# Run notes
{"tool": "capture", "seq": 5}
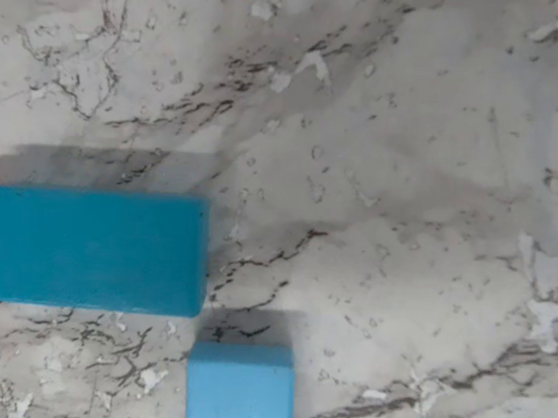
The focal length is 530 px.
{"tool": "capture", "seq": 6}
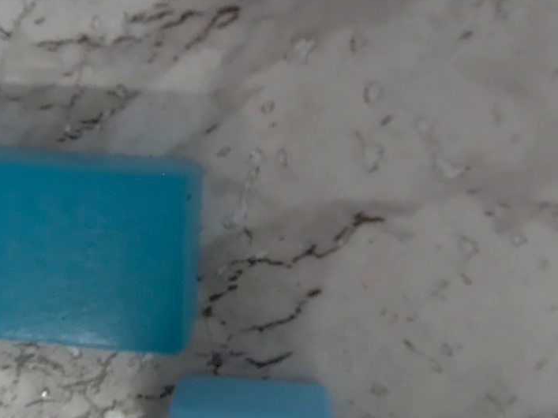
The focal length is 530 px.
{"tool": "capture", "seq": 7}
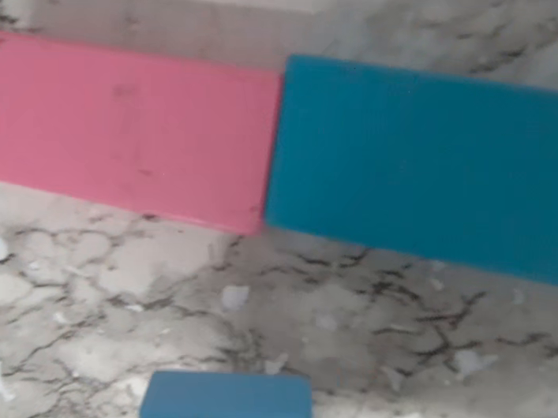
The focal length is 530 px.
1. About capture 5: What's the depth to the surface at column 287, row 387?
13.9 cm.
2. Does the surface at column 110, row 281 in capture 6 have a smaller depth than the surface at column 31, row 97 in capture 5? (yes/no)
Yes.
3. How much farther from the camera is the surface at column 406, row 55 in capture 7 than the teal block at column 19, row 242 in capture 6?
2.1 cm.
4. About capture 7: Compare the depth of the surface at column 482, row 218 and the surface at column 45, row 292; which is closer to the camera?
The surface at column 482, row 218.
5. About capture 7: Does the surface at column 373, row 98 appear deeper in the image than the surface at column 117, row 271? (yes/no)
No.
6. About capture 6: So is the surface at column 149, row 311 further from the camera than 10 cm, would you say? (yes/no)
No.
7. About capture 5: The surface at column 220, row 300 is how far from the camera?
15.2 cm.
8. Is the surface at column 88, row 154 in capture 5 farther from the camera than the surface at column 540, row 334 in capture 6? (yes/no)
Yes.
